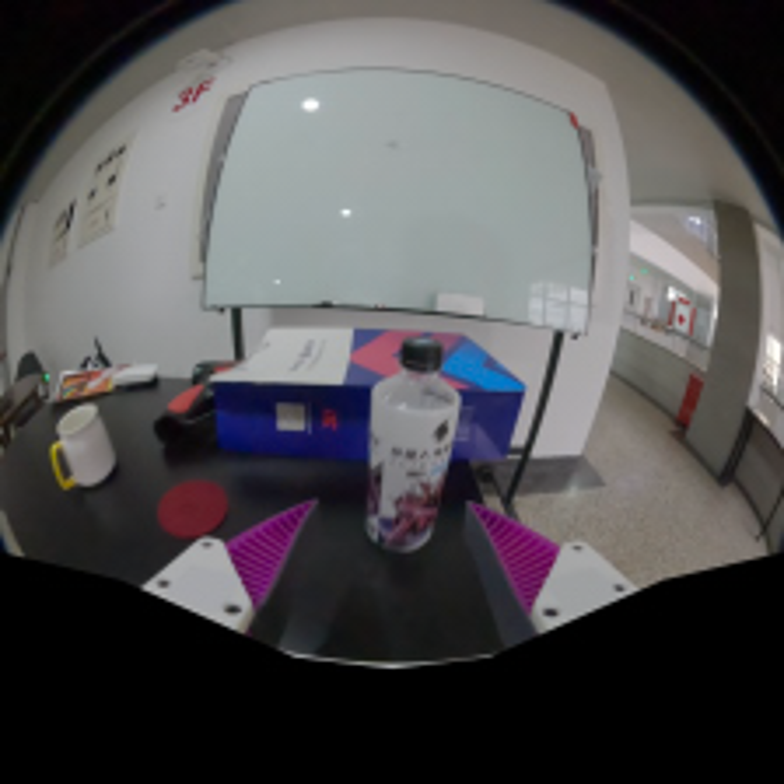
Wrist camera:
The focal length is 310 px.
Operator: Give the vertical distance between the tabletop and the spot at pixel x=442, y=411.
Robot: 15cm
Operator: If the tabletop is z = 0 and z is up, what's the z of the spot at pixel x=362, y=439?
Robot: 3cm
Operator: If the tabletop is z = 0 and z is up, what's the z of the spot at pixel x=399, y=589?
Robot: 0cm
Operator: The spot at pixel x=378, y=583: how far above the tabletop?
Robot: 0cm
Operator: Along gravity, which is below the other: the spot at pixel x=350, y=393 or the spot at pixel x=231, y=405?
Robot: the spot at pixel x=231, y=405
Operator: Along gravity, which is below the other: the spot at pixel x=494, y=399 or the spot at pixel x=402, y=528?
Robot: the spot at pixel x=402, y=528
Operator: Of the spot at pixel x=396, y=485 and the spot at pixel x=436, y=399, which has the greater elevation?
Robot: the spot at pixel x=436, y=399
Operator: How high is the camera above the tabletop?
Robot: 24cm
